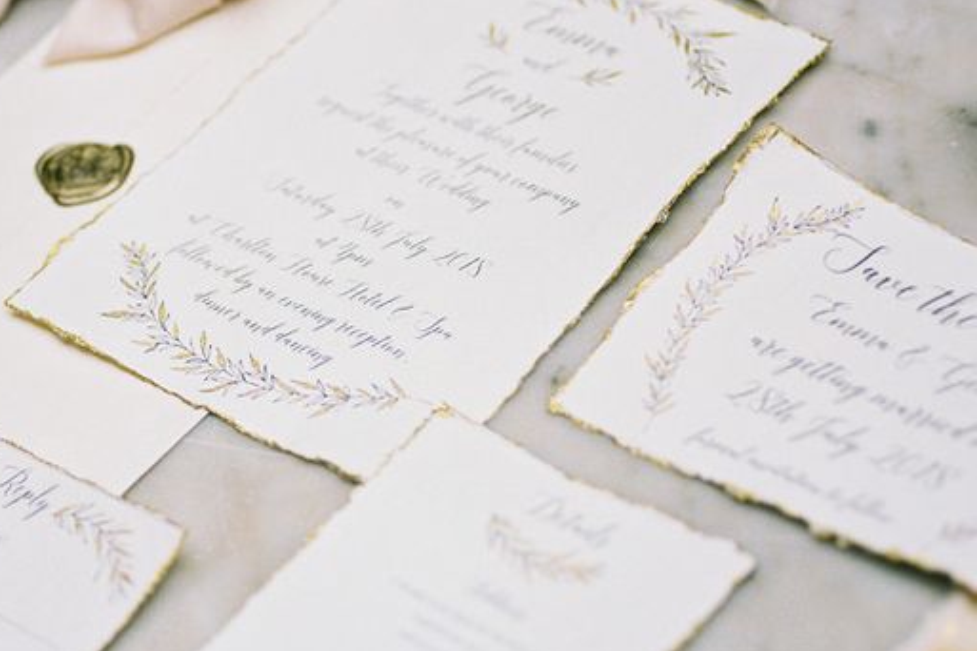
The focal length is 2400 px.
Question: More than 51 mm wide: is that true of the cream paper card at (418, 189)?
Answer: Yes

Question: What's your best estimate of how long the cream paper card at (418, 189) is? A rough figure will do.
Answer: 185 mm

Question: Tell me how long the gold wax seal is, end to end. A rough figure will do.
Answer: 26 mm

